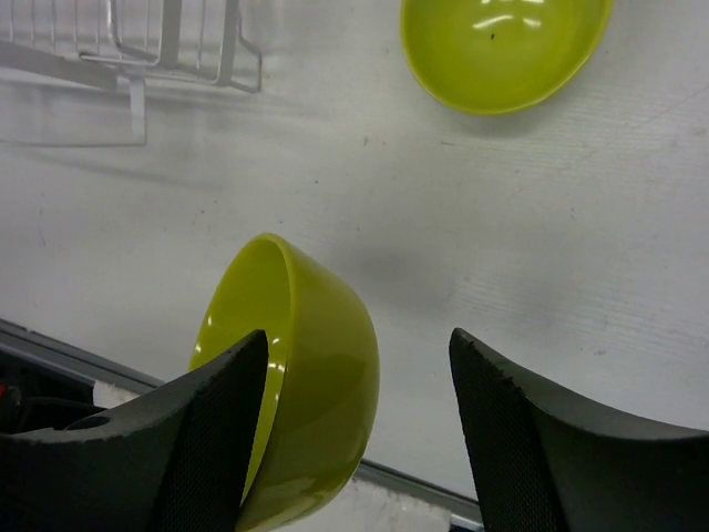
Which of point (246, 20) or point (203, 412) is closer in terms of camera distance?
point (203, 412)

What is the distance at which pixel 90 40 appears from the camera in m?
0.407

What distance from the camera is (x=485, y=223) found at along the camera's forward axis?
312 millimetres

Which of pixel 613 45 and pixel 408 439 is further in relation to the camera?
pixel 408 439

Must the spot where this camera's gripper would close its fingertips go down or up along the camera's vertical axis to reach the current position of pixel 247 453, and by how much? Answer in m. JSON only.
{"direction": "down", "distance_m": 0.032}

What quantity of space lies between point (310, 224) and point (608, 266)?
0.223m

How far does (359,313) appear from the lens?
0.520ft

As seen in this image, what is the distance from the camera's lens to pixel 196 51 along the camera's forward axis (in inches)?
14.56

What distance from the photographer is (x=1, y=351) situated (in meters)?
0.529

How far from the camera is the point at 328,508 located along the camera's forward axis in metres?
0.399

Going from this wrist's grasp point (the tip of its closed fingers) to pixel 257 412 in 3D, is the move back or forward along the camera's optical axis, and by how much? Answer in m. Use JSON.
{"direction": "back", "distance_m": 0.019}

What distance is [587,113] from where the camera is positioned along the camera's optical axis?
0.278 metres

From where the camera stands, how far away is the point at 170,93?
0.390 meters

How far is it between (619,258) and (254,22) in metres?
0.328

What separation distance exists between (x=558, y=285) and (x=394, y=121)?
167 millimetres

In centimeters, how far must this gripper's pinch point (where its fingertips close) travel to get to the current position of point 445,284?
19.2

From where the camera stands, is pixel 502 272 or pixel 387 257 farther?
pixel 387 257

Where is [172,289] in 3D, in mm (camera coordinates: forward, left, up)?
(430, 189, -17)

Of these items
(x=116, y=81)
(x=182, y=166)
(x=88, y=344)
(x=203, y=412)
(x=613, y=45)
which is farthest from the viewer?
(x=88, y=344)

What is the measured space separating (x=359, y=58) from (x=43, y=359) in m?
0.493

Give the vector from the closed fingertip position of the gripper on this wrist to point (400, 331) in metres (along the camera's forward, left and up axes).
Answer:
(0.201, -0.031, -0.029)

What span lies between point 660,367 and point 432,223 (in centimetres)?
18.2

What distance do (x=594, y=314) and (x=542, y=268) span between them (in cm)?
4.6

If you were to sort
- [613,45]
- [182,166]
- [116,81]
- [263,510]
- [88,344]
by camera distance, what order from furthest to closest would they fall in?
[88,344] > [182,166] > [116,81] > [613,45] > [263,510]

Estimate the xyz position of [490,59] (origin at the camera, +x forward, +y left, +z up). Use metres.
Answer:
(0.280, -0.082, 0.138)

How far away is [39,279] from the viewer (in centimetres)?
50.1

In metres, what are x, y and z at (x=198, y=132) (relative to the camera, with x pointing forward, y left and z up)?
(0.387, 0.147, 0.125)
